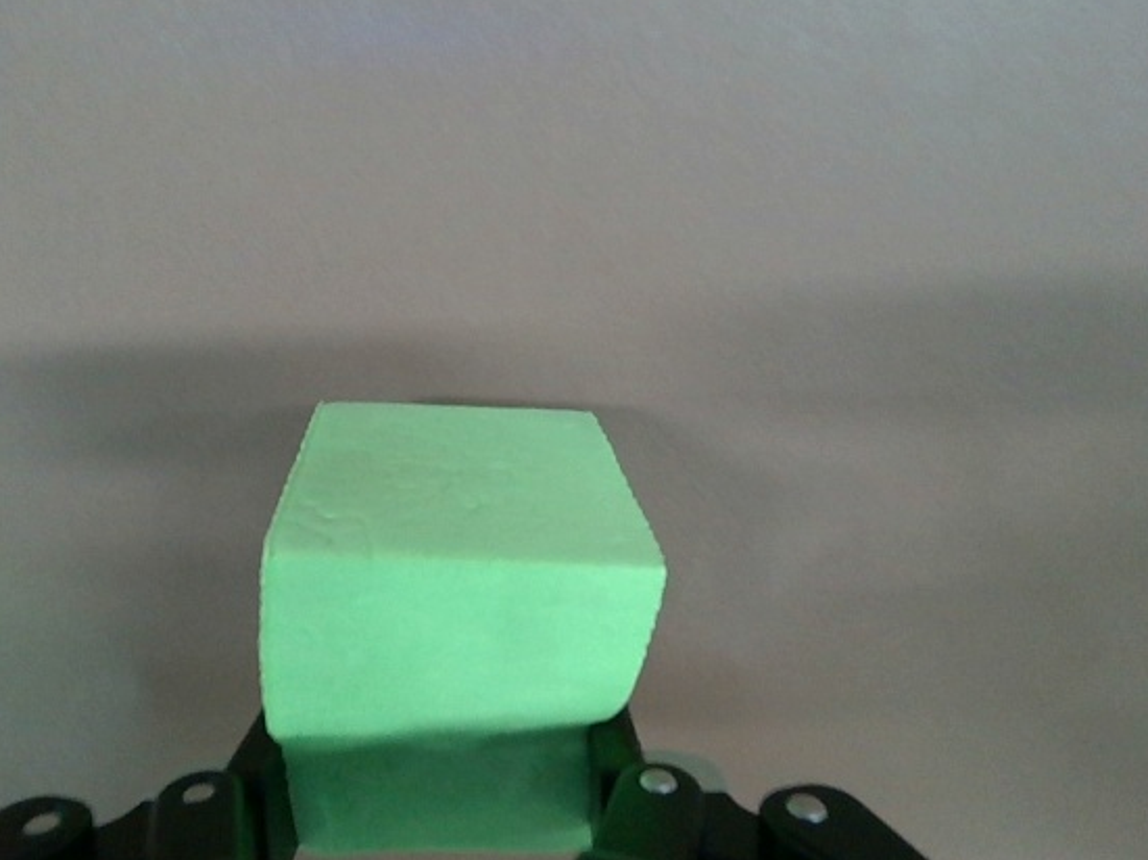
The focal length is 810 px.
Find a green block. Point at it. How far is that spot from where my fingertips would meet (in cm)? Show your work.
Where the fingertips would meet: pixel (450, 706), depth ~ 16.4 cm
Green block: pixel (464, 570), depth ~ 12.1 cm
Ahead = object depth - fingertip depth = 12.1 - 16.4 = -4.3 cm
Right of the fingertips ~ 0.5 cm
Down from the fingertips ~ -3.6 cm
Total distance = sqrt(ahead**2 + right**2 + down**2) = sqrt((-4.3)**2 + 0.5**2 + (-3.6)**2) = 5.6 cm
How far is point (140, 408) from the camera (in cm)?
19.1
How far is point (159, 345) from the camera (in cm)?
18.6
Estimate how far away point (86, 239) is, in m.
0.180
